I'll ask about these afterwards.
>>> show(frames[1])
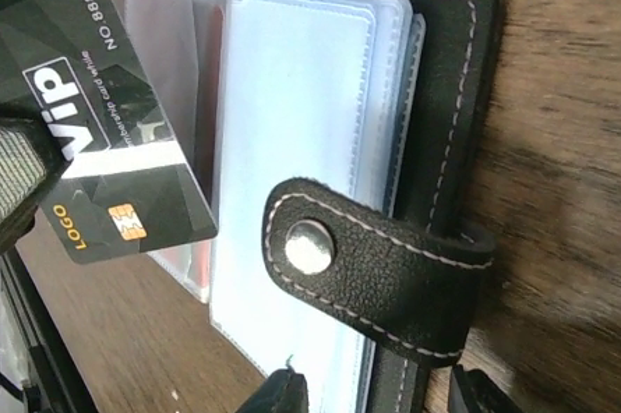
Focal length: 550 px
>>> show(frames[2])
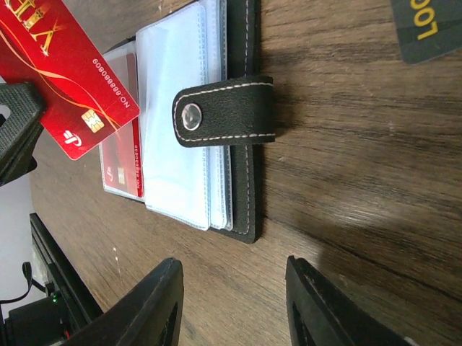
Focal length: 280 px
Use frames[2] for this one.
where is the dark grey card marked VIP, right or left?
right

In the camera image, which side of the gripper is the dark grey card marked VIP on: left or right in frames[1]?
left

